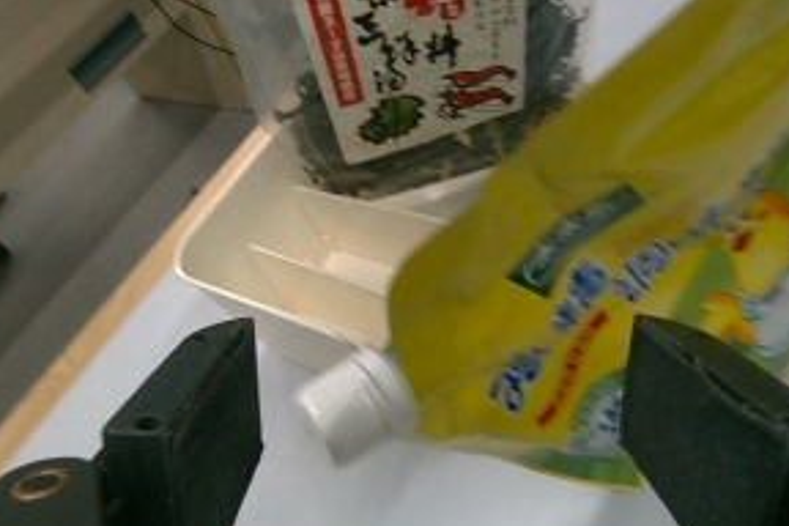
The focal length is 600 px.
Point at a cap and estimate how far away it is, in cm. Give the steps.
Pixel: (349, 404)
Edges: (312, 434), (404, 379)
Apparent size = sqrt((404 - 312)^2 + (434 - 379)^2) = 107 px
Real size: about 2.2 cm
Depth = focal length * real size / apparent size = 600 * 2.2 / 107 = 12.3 cm
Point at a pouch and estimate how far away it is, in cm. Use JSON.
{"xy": [647, 242], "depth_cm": 15.3}
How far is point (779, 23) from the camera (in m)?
0.14
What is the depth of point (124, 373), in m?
0.40
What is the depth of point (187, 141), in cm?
173.6
